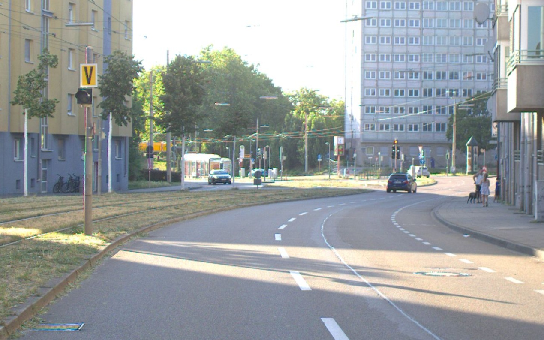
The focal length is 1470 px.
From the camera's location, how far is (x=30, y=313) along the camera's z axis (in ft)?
42.0

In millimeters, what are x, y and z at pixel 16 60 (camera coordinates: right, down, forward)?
(-13764, -5878, 78847)

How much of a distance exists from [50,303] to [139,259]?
750 cm

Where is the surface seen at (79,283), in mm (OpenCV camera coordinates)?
(-2207, 1288, 16771)

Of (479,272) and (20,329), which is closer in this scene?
(20,329)

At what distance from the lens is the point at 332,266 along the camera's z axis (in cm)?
2064

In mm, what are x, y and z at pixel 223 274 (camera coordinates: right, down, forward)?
(-623, 1325, 18787)

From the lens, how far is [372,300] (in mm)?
15600

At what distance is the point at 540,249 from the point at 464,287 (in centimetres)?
859

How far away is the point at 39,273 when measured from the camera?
16.3m

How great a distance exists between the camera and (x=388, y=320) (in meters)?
13.6

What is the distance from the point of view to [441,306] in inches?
590

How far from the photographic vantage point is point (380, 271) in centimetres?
1969

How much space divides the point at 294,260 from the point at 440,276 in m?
3.31

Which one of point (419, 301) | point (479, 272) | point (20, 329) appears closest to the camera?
point (20, 329)

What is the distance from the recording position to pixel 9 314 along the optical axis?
41.6 ft

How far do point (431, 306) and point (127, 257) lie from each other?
746 cm

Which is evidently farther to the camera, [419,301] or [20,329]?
[419,301]

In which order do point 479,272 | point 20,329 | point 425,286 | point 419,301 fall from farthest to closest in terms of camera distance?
point 479,272
point 425,286
point 419,301
point 20,329

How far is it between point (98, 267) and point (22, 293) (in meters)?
4.45

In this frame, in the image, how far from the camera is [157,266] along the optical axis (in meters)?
19.8

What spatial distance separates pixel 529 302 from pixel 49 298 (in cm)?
512
